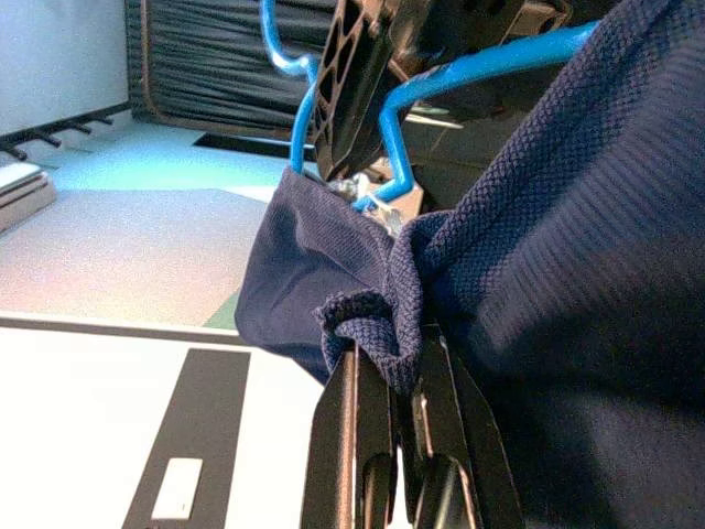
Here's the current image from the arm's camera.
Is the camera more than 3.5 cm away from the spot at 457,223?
yes
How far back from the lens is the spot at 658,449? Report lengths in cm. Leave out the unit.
7.8
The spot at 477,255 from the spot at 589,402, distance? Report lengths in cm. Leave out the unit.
3.5
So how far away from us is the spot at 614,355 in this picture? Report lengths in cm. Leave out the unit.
7.6
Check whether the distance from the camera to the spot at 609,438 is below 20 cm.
yes
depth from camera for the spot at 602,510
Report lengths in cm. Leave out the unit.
8.3
